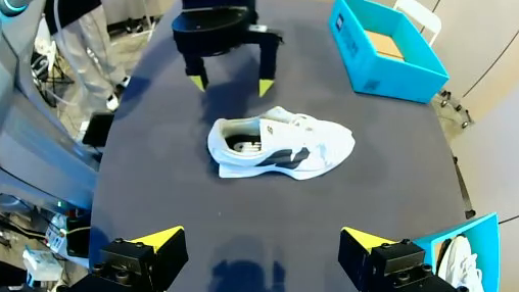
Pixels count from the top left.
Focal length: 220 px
Q: For a two-finger grasp, how wide is the white shoe @ column 297, row 146?
(A) 26.1 centimetres
(B) 11.9 centimetres
(C) 57.0 centimetres
A: B
Q: From where the camera stands, is the white shoe @ column 297, row 146 or the teal box @ column 416, row 78 closer?
(A) the white shoe
(B) the teal box
A: A
Q: Quick check: how far is the teal box @ column 416, row 78 from the white shoe @ column 297, row 146?
(A) 290.6 centimetres
(B) 42.6 centimetres
(C) 153.2 centimetres
(D) 80.7 centimetres
A: B
